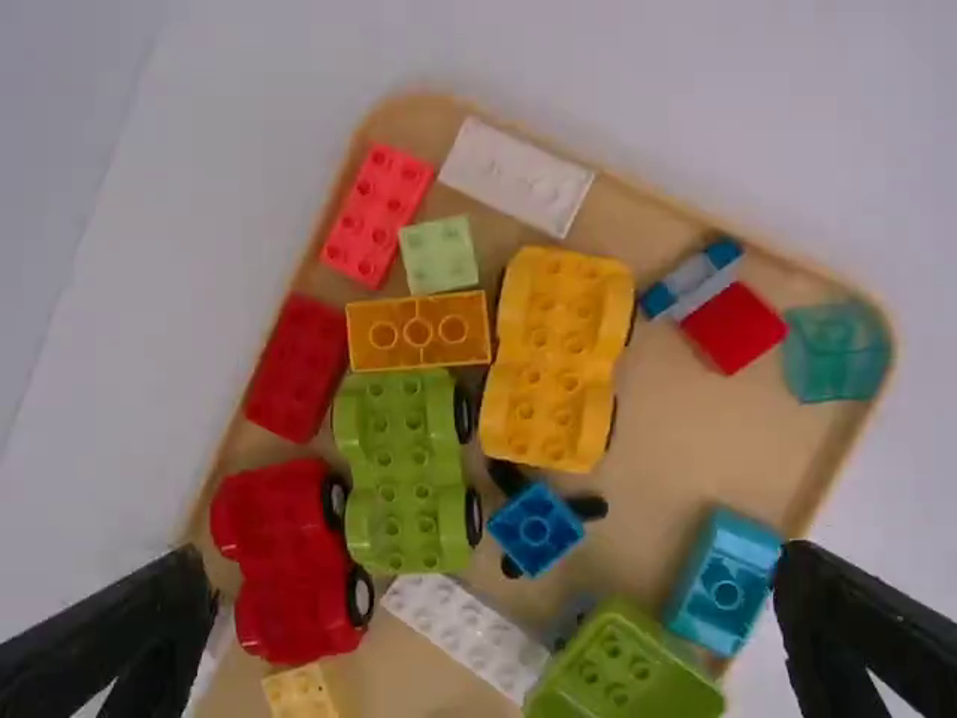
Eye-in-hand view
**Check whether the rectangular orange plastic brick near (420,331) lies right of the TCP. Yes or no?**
No.

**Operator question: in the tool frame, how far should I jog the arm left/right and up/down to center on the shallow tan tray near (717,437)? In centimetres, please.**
Right 10.5 cm; down 7.8 cm.

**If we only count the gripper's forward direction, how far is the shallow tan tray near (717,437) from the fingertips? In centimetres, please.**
16.0 cm.

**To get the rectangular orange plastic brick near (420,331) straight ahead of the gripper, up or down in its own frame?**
Down.

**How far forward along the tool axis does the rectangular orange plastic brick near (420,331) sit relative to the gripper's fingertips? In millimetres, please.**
174 mm.

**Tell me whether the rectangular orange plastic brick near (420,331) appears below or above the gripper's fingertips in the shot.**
Above.

